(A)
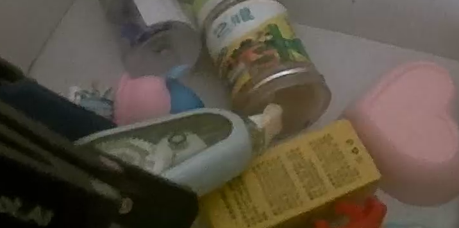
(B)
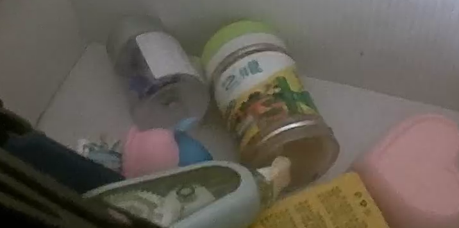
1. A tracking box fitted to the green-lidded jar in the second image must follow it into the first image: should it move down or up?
Up
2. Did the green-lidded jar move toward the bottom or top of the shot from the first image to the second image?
Bottom
